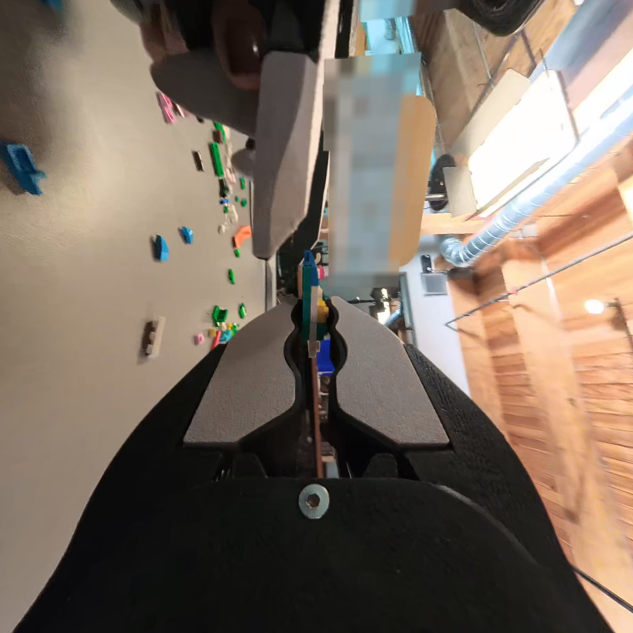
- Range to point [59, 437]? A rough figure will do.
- 4 inches.
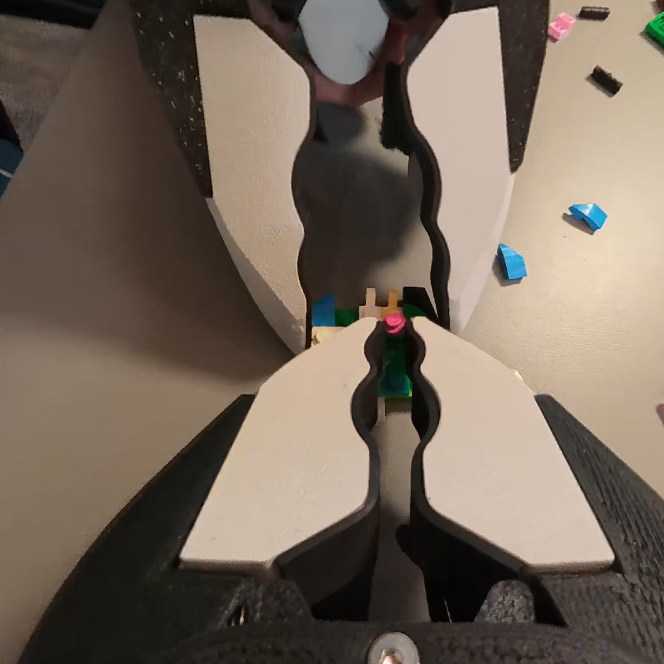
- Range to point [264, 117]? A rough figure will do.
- 5 inches.
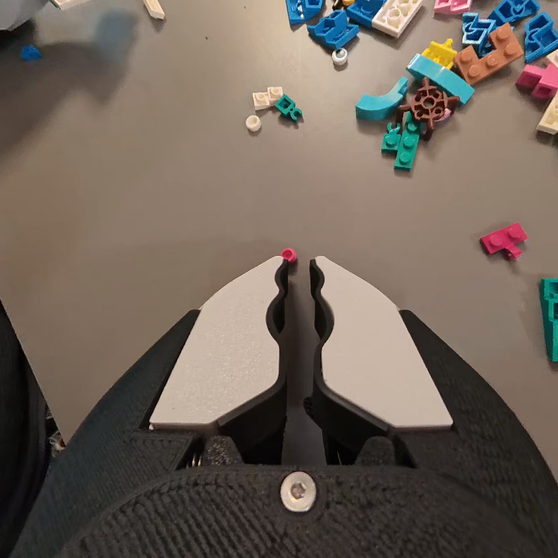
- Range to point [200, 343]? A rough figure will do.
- 3 inches.
